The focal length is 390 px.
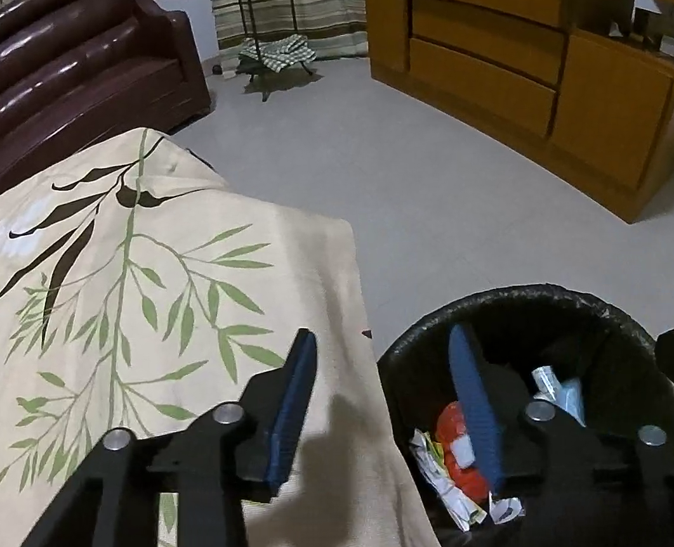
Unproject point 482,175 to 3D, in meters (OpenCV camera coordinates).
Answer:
(0.455, -0.307, 1.136)

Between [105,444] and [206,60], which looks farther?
[206,60]

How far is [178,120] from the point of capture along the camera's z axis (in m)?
1.584

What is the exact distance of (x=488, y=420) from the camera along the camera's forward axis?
2.98 inches

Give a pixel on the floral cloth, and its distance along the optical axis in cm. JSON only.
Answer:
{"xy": [122, 292], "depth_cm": 18.7}

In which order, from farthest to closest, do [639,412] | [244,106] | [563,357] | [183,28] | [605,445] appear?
[244,106] → [183,28] → [563,357] → [639,412] → [605,445]

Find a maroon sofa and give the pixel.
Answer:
(28,69)

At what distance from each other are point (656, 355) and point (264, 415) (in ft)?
0.482

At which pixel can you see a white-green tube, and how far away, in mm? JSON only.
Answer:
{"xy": [552, 379], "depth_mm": 292}

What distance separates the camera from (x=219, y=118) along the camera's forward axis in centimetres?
165.8

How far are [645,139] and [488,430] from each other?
1.061 meters

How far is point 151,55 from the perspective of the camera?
1.531 m

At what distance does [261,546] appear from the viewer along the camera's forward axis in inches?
4.07

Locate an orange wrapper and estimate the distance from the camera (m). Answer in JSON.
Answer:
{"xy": [454, 424], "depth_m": 0.290}

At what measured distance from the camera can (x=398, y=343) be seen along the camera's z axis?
28.3cm

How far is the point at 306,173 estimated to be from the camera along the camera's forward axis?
126.1 centimetres

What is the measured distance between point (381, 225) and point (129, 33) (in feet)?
5.536

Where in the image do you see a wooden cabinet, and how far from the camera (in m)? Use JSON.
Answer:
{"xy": [536, 69], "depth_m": 0.918}

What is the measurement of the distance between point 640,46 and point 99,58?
2.203 meters

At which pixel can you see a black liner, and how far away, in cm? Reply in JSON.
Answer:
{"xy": [536, 294], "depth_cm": 27.6}

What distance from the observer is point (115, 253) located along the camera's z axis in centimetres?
21.1

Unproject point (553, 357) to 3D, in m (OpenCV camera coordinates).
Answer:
(0.185, 0.077, 0.296)

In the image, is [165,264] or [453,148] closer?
[165,264]
